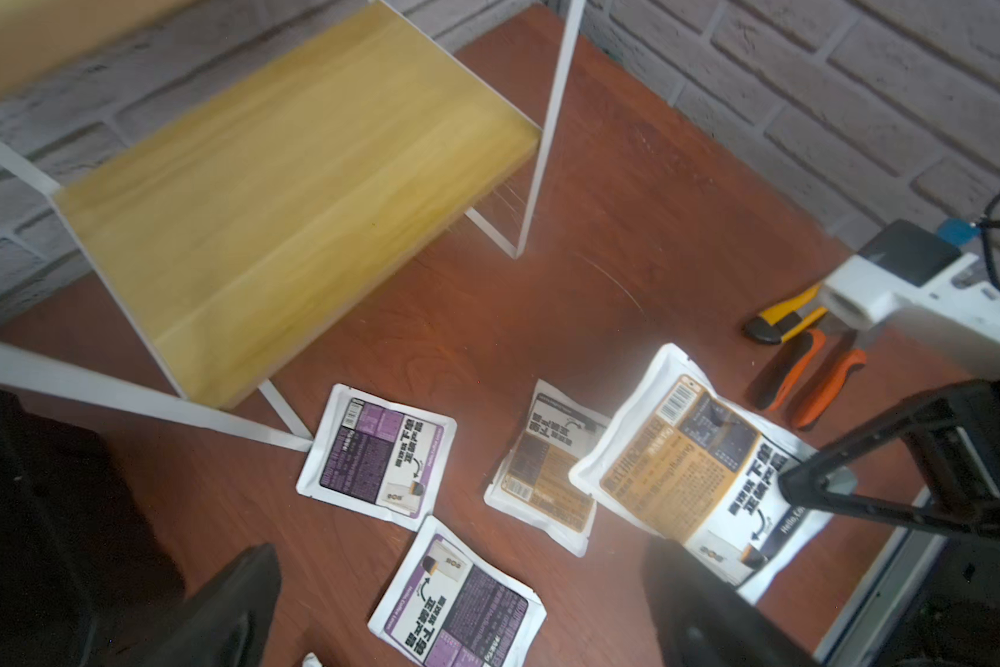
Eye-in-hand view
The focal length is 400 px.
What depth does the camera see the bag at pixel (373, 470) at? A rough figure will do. I'd say 0.36 m.
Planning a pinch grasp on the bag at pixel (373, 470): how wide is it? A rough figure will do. Around 0.12 m across.
